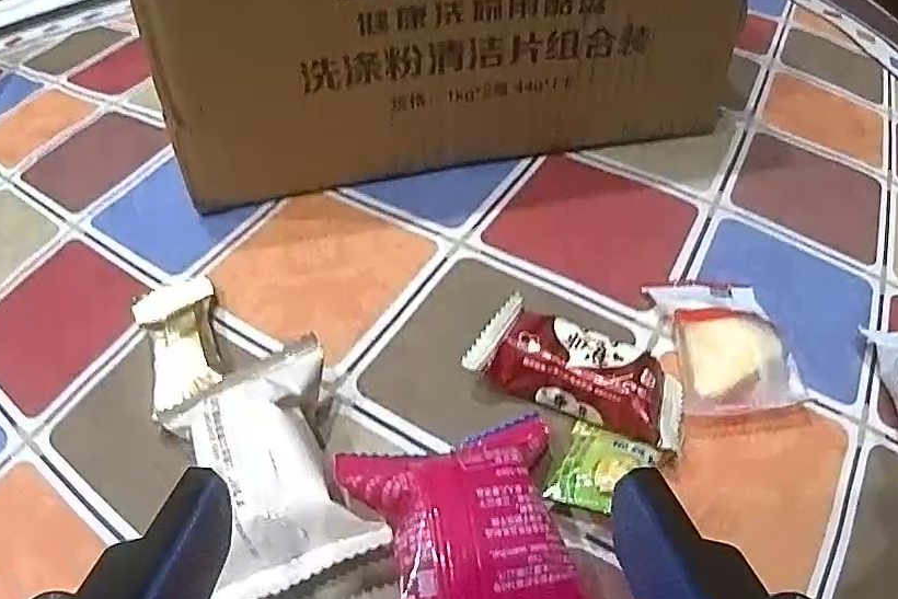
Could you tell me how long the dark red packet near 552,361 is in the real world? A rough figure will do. 6 cm
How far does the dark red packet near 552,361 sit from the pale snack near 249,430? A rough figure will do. 8 cm
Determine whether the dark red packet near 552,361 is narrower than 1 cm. No
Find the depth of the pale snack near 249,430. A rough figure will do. 16 cm
